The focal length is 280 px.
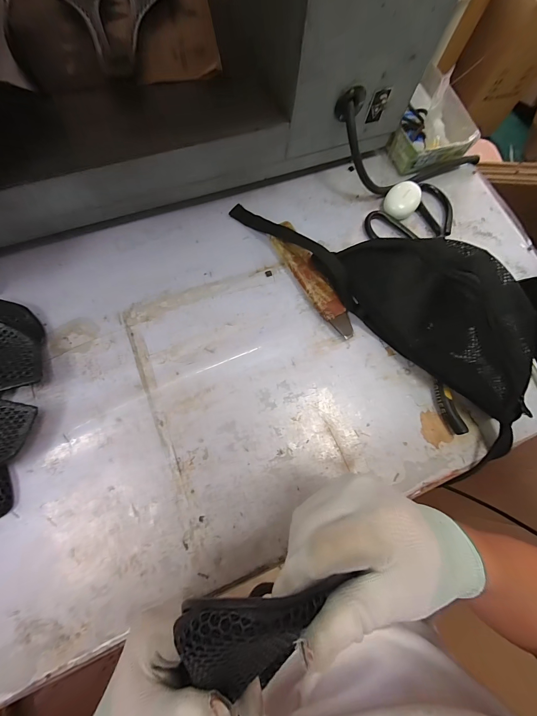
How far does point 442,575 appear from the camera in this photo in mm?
173

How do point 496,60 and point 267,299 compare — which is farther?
point 496,60

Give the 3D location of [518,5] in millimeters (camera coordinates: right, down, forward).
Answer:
(950, -1344, 1071)

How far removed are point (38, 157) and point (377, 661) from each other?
2.199 feet

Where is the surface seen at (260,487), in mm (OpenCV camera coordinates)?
(-9, 146, 316)

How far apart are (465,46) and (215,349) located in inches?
73.30

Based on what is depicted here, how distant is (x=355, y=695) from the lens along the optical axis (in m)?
0.294

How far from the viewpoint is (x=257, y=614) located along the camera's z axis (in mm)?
142

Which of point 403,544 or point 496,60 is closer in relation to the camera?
point 403,544

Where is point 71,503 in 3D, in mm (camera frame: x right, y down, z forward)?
(-208, 153, 297)

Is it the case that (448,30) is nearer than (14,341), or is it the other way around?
(14,341)

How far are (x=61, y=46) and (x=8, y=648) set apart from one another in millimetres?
664

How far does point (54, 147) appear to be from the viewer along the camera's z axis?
1.026ft

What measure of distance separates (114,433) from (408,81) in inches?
22.22

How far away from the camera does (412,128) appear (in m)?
0.440

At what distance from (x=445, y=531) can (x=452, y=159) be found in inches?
20.70

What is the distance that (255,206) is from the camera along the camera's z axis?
41.4 cm

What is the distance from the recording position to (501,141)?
1529 millimetres

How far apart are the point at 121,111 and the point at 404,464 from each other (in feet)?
1.769

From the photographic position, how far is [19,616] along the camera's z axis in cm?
27.2

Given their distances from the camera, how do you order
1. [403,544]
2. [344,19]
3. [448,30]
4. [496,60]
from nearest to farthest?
[403,544] < [344,19] < [448,30] < [496,60]

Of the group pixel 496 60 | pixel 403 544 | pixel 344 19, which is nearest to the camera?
pixel 403 544

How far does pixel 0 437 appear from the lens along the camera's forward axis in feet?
0.930
